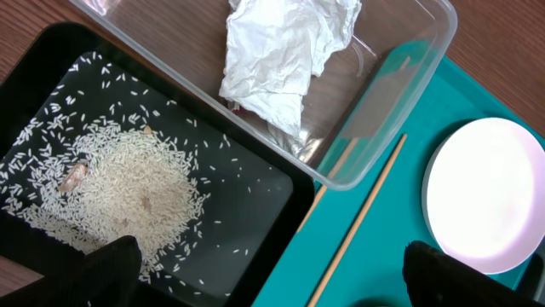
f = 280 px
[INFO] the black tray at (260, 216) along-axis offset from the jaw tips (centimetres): 16.2
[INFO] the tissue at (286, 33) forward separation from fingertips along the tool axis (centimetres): 20.2
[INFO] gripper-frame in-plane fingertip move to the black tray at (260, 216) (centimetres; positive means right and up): -1.5, -11.4
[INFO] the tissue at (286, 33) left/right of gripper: right
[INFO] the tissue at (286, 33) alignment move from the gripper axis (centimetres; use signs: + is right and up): 1.1, 6.0
